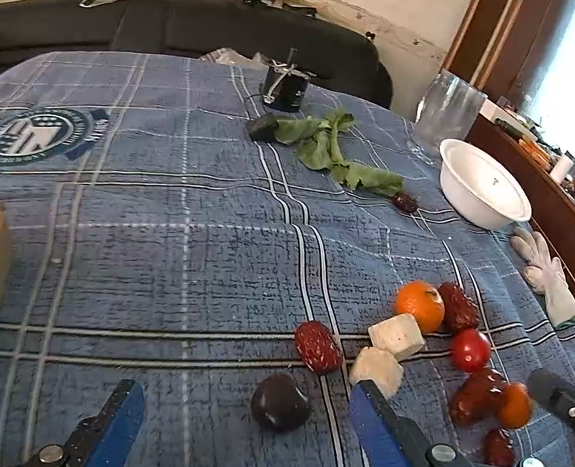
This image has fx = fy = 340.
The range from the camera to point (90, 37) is 92.9 centimetres.
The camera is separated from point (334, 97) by 55.4 centimetres.
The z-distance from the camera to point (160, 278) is 17.7 centimetres.
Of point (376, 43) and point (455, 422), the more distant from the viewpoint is point (376, 43).
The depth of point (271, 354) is 16.5 centimetres.
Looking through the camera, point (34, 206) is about 16.7 centimetres away.
